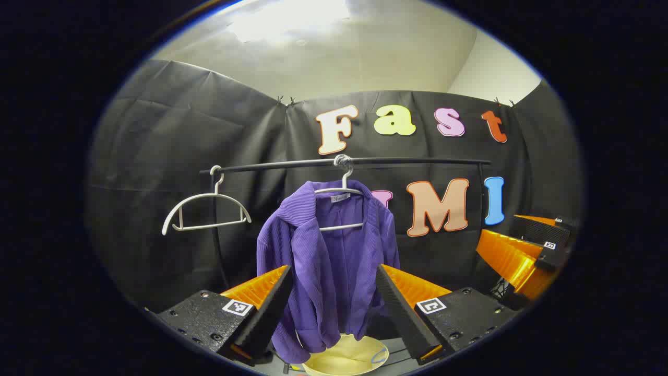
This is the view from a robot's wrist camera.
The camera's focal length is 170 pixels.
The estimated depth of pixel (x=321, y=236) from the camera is 284 millimetres.
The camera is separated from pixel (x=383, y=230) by 426 millimetres.
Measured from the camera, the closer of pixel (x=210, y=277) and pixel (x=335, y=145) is pixel (x=210, y=277).
